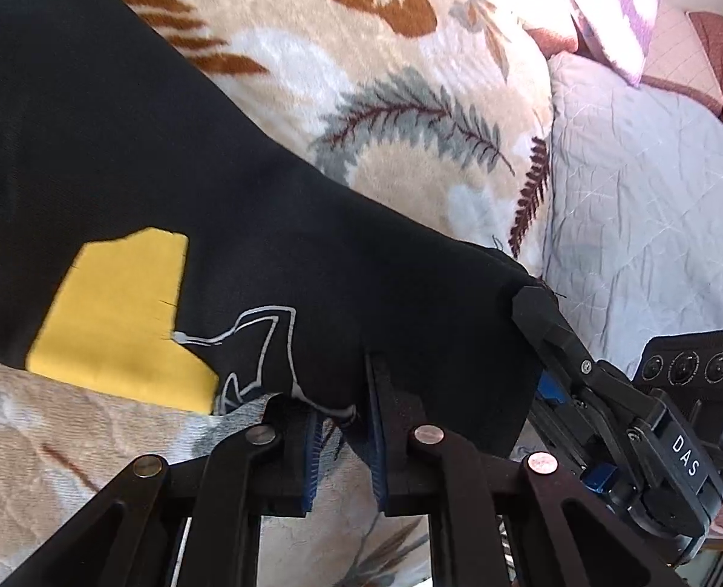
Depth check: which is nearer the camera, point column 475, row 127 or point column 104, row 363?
Point column 104, row 363.

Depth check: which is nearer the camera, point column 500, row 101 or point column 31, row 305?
Point column 31, row 305.

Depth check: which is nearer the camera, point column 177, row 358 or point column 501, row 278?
Point column 177, row 358.

